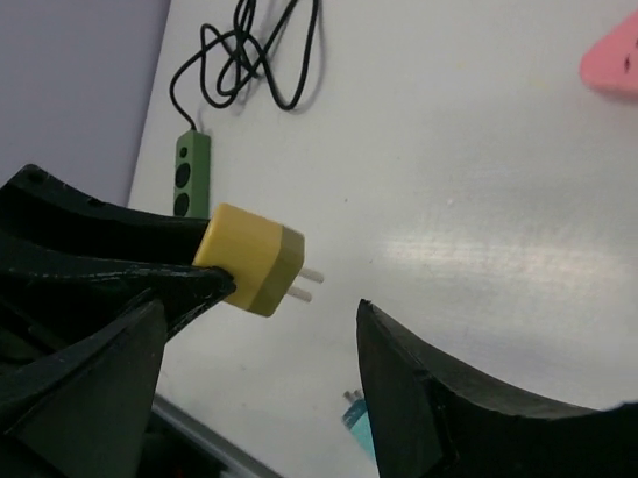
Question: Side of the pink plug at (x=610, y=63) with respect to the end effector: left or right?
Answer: right

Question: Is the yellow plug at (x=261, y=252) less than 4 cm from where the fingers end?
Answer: no

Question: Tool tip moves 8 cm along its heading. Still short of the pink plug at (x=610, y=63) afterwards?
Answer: yes

